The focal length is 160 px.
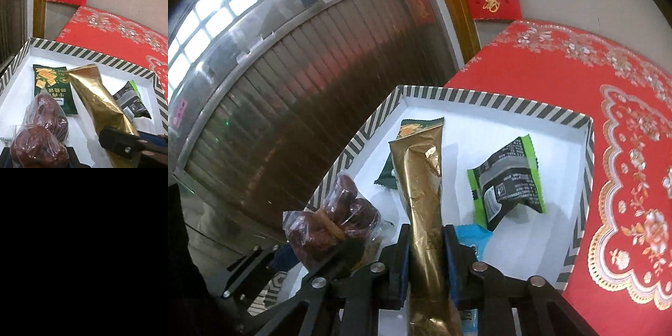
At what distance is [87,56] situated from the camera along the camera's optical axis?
0.254 meters

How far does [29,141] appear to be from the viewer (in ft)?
0.254

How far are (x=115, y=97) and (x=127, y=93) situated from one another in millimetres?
17

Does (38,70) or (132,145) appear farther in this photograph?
(38,70)

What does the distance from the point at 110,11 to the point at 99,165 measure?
2.134ft

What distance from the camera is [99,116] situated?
0.494 feet

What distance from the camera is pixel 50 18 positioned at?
27.85 inches

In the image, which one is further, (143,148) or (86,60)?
(86,60)

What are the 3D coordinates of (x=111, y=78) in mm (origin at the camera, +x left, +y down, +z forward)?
(-48, -10, 270)

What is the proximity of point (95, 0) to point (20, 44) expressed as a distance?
389mm

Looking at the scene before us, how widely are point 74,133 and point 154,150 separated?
10.8cm

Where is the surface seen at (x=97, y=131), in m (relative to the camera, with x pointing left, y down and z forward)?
(-0.015, 0.046, 0.154)

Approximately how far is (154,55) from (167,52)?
0.396ft

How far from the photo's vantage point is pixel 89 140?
17.4cm

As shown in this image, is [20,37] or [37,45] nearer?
[37,45]

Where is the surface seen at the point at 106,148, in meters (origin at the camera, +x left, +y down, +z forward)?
(-0.021, 0.054, 0.129)

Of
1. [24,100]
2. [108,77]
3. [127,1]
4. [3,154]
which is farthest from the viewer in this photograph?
[127,1]

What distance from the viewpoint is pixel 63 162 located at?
8.4 centimetres

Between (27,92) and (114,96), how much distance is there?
0.116 metres

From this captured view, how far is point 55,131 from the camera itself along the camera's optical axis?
104 millimetres

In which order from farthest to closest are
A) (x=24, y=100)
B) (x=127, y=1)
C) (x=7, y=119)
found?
(x=127, y=1) > (x=24, y=100) > (x=7, y=119)

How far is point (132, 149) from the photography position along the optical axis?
0.101m

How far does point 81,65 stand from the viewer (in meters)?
0.264
